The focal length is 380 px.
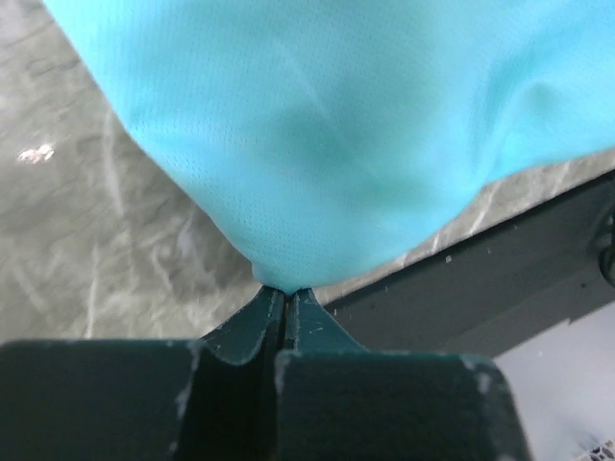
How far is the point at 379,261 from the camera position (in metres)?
0.148

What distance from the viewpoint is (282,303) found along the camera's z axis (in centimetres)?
11.0

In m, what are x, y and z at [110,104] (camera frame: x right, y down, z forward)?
(-0.056, -0.037, 0.107)

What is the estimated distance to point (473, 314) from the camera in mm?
226

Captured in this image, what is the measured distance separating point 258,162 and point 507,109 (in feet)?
0.296

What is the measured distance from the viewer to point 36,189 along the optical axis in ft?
0.368

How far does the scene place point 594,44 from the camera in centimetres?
12.7

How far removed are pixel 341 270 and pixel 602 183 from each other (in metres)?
0.171

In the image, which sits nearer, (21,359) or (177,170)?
(21,359)

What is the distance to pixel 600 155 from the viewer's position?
0.642 ft

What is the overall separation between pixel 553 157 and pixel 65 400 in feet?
0.549

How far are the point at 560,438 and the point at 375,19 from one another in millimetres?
520

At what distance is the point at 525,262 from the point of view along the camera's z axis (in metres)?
0.218

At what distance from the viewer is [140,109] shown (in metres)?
0.104

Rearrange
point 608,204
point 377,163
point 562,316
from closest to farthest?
point 377,163, point 608,204, point 562,316

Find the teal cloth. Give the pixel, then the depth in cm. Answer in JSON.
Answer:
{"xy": [346, 134], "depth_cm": 12.4}

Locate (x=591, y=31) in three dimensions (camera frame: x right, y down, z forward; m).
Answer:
(0.097, -0.069, 0.127)
